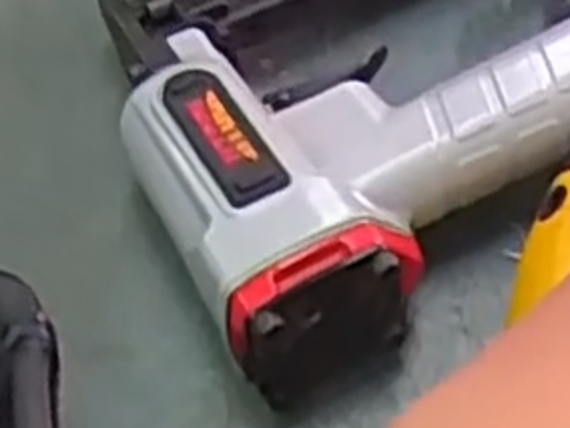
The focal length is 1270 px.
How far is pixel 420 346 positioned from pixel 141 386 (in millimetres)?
74

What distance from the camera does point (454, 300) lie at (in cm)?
35.1

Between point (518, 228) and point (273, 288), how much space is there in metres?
0.090

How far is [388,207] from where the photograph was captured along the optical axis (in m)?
0.328

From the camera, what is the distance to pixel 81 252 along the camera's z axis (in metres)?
0.367

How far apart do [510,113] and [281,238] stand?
0.241ft

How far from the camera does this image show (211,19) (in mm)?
369

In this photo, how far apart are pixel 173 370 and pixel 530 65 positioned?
0.126 m

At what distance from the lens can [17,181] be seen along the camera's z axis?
15.07 inches

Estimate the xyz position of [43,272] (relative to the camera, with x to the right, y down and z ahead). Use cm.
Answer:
(-6.6, 1.6, 36.6)

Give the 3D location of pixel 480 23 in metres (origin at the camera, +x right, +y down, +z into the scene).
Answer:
(0.062, -0.061, 0.402)

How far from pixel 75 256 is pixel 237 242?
74mm

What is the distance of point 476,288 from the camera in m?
0.352

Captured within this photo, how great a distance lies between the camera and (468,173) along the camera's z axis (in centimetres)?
33.4

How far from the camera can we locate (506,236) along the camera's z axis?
0.359 meters

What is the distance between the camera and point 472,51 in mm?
395

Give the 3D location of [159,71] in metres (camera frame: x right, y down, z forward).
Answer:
(-0.033, -0.038, 0.349)
